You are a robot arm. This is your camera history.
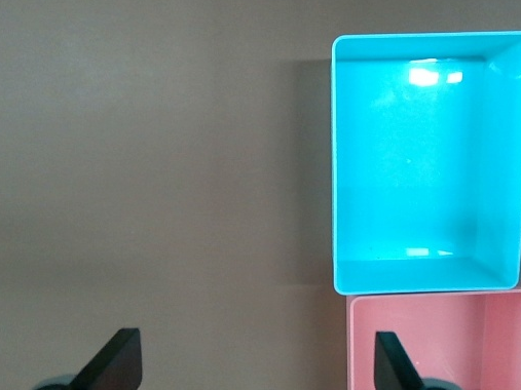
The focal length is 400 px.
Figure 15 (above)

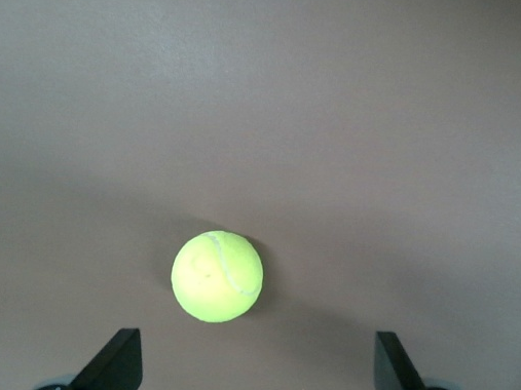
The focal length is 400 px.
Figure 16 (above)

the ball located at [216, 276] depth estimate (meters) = 0.258
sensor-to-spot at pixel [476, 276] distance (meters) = 0.306
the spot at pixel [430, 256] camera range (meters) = 0.307
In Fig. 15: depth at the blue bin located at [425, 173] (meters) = 0.569
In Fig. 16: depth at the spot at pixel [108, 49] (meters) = 0.305
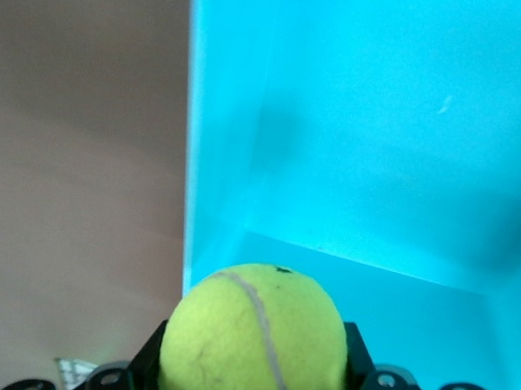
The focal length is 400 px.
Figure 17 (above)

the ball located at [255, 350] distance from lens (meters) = 0.114
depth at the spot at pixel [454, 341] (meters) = 0.292
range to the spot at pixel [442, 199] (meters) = 0.279
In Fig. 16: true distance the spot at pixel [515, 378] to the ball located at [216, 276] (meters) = 0.267
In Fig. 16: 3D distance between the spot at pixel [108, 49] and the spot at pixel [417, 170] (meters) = 0.252
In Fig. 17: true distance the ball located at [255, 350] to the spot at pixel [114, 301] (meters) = 0.378
